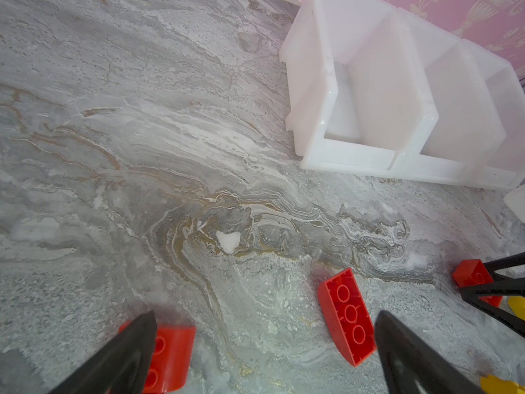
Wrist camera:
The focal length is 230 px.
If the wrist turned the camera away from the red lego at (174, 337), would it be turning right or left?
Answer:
right
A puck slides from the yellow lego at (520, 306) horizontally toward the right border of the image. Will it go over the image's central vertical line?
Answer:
no
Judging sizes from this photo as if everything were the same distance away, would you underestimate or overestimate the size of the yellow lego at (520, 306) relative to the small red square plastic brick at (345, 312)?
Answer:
underestimate
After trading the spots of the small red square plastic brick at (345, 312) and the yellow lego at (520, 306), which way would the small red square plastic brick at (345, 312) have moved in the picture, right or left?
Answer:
right
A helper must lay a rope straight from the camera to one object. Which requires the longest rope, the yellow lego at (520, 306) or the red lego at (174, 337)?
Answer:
the yellow lego
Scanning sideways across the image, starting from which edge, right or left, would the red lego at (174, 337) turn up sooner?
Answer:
left
